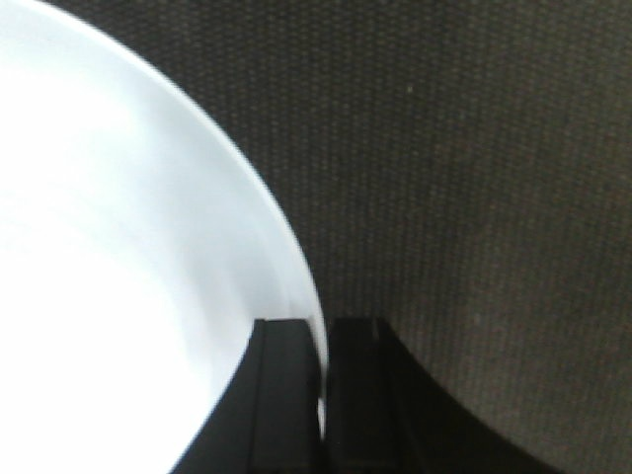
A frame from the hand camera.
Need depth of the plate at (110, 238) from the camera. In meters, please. 0.113 m.
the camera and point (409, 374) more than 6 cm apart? Yes.
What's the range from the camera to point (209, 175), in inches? 4.2 in.
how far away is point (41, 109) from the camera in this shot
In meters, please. 0.104 m.
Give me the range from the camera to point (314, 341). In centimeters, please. 10.3 cm.
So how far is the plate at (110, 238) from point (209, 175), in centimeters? 2.9 cm.
